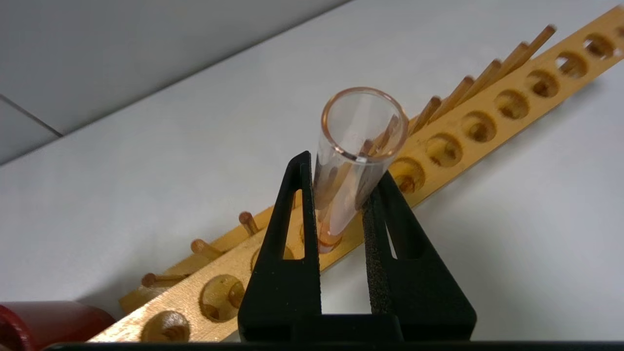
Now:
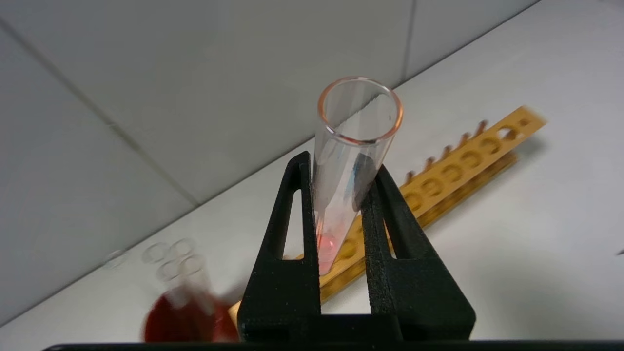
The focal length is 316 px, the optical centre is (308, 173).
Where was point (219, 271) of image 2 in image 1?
[93, 249]
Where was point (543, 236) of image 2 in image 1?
[599, 213]
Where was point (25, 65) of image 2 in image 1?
out of view
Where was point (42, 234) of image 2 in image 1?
out of view
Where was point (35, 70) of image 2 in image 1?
out of view
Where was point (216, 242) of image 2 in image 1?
[91, 199]
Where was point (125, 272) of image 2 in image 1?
out of view
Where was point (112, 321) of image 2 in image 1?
out of view
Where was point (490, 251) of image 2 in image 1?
[526, 232]
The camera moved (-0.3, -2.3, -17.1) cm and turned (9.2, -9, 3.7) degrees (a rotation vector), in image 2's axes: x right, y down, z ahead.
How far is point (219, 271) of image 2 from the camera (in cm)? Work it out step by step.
Match in image 1: (93, 249)
Lens distortion: small
Corrected for the turn = (93, 249) rotated by (-9.2, 9, -3.7) degrees = (157, 308)
Shift in x = 157 - 219 = -62 px
Pixels from centre = 157 - 308 = -151 px
Depth = (focal length * move right - pixels from centre * move ahead) / shift = (316 * (-0.3) - (-151) * (-17.1)) / (-62) = (-94.8 - 2582.1) / (-62) = -2676.9 / (-62) = 43.2 cm
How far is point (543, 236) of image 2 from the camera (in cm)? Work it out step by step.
Match in image 1: (599, 213)
Lens distortion: small
Corrected for the turn = (599, 213) rotated by (-9.2, 9, -3.7) degrees = (725, 254)
Shift in x = 725 - 543 = 182 px
Pixels from centre = 725 - 308 = 417 px
Depth = (focal length * move right - pixels from centre * move ahead) / shift = (316 * (-0.3) - 417 * (-17.1)) / 182 = (-94.8 - (-7130.7)) / 182 = 7035.9 / 182 = 38.7 cm
